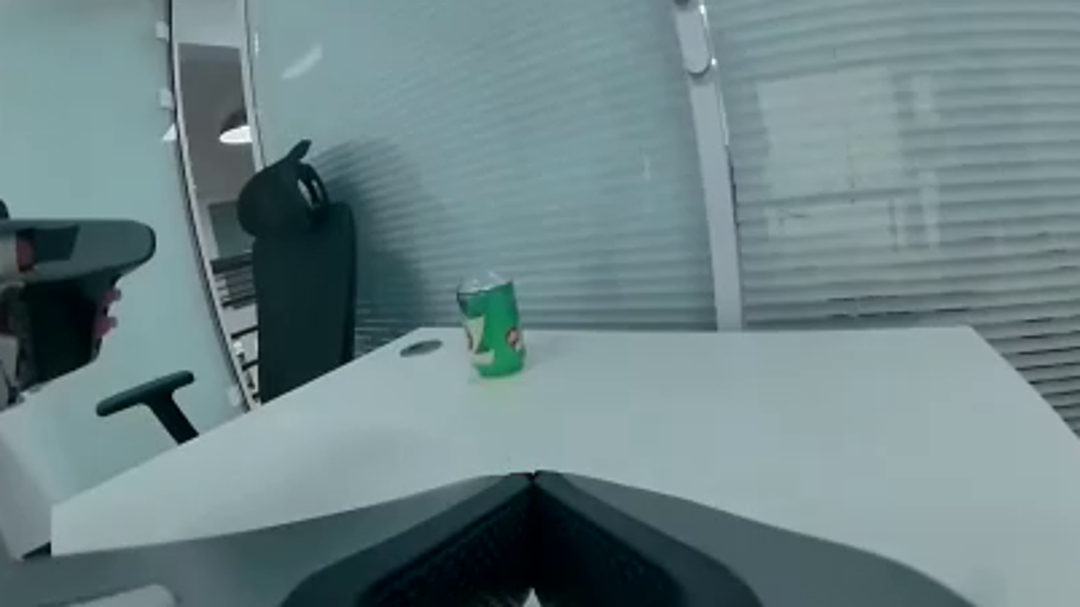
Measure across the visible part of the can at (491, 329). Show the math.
True span: about 10.8 cm
Opposite edges: (483, 281), (500, 373)
Span in the image = sqrt((500 - 483)^2 + (373 - 281)^2) = 94 px
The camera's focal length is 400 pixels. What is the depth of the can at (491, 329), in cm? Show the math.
Depth = focal length * true span / span in the image = 400 * 10.8 / 94 = 46.0 cm
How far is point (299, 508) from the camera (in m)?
0.27
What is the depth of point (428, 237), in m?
0.76
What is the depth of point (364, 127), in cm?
76.9
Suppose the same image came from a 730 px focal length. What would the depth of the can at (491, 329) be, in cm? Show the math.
Depth = focal length * true span / span in the image = 730 * 10.8 / 94 = 83.9 cm
